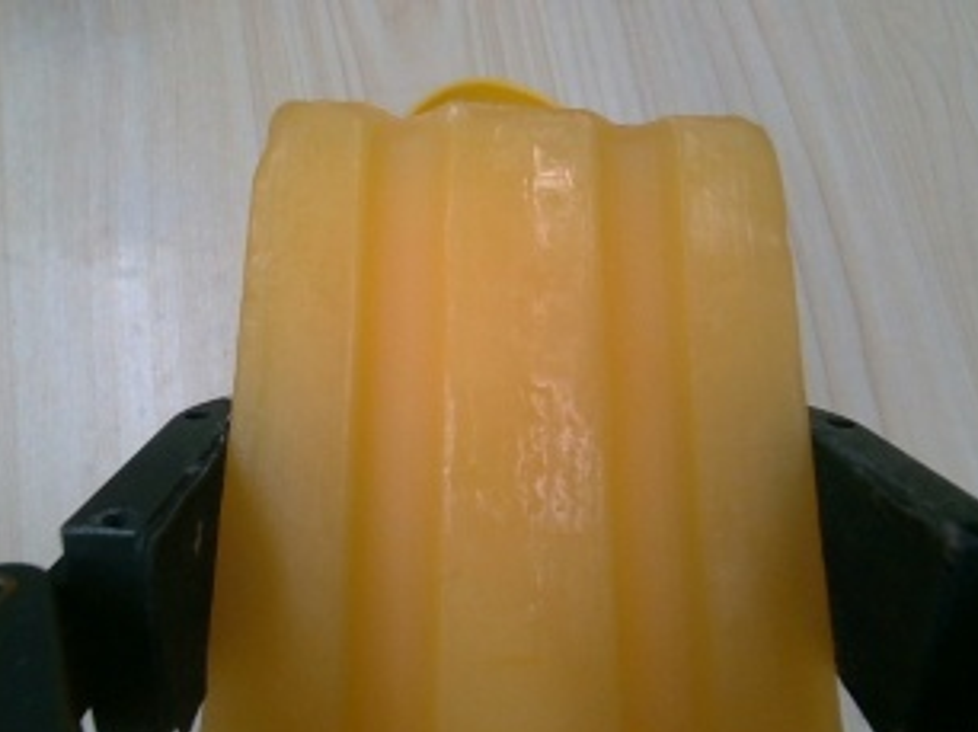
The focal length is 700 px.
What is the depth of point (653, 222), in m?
0.086
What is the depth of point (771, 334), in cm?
8.2
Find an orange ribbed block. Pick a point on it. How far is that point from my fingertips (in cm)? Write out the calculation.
Where the fingertips would meet: pixel (491, 436), depth ≈ 11.2 cm
Orange ribbed block: pixel (519, 570), depth ≈ 7.5 cm
Forward = object depth - fingertip depth = 7.5 - 11.2 = -3.7 cm
Right of the fingertips ≈ 0.0 cm
Down from the fingertips ≈ 1.2 cm
Straight-line distance = √(forward² + right² + down²) = √((-3.7)² + 0.0² + 1.2²) = 3.9 cm
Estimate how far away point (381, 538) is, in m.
0.077
